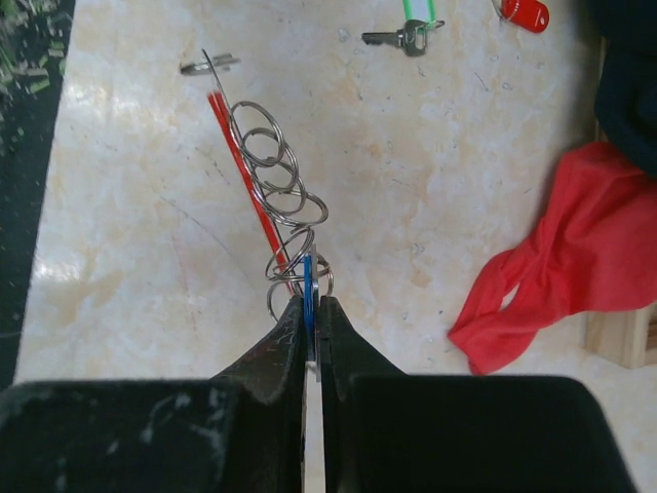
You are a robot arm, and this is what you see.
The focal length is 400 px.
The red strip at (x=244, y=169) is how far from the camera? Answer in a sentence. In camera coordinates, the red strip at (x=244, y=169) has a depth of 0.280 metres.
The green key at (x=410, y=35) — depth? Answer in a sentence. Relative to the camera, the green key at (x=410, y=35) sits at a depth of 0.295 metres.
Between pixel (x=41, y=105) and pixel (x=411, y=288), what's closest to the camera? Answer in a sentence. Comparing how far pixel (x=41, y=105) and pixel (x=411, y=288) are from the camera, the nearer is pixel (x=41, y=105).
Tell me the distance from the camera to pixel (x=395, y=305). Answer in a sentence. Relative to the camera, pixel (x=395, y=305) sits at a depth of 0.335 metres.
Which of pixel (x=23, y=439) and pixel (x=408, y=181) is the camera farther from? Answer in a sentence. Between pixel (x=23, y=439) and pixel (x=408, y=181), the object deeper in the scene is pixel (x=408, y=181).
